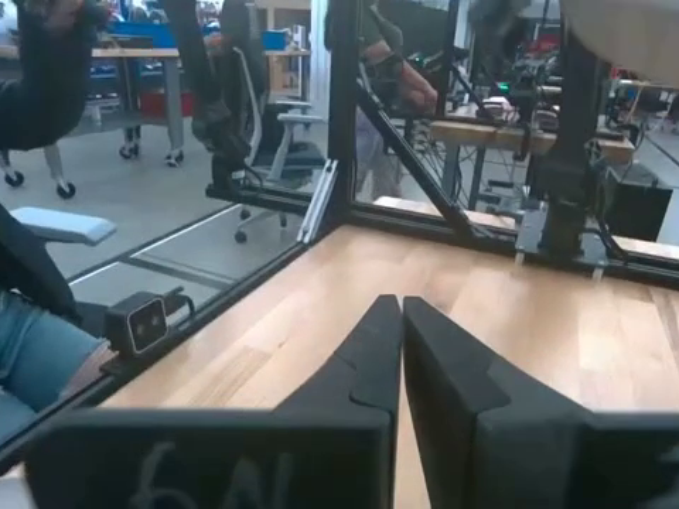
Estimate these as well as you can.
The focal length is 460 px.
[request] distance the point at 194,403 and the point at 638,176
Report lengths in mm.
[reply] They're about 2587 mm apart.
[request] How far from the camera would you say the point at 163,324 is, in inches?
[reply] The depth is 17.8 in.
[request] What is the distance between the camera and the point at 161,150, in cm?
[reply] The camera is 478.4 cm from the point at 161,150.
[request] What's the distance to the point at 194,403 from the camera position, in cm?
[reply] It's 39.6 cm away.
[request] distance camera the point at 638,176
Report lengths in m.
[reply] About 2.292 m from the camera.
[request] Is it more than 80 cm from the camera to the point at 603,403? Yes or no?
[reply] No.
